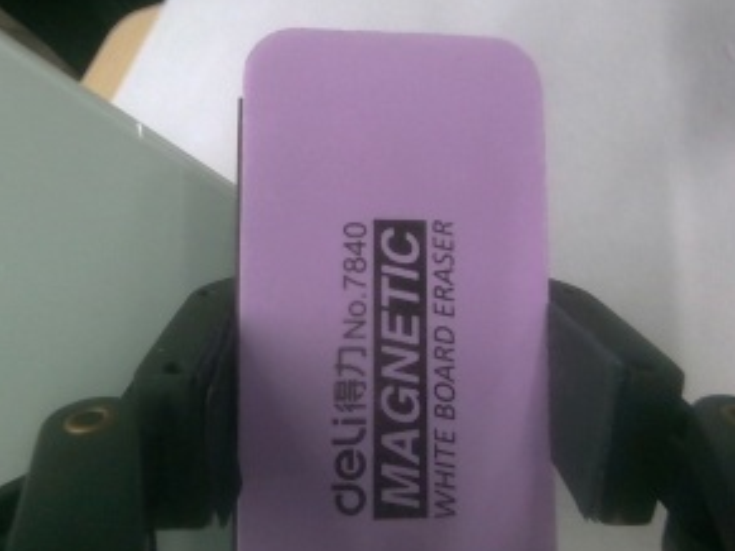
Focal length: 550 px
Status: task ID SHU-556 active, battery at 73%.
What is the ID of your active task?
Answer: My active task ID is SHU-556.
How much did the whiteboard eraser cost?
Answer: I can't tell what it cost from the photo.
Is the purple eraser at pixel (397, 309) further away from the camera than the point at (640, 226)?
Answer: no
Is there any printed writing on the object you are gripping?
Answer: Yes, there is dark printed writing on it.
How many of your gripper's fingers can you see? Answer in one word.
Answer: Two
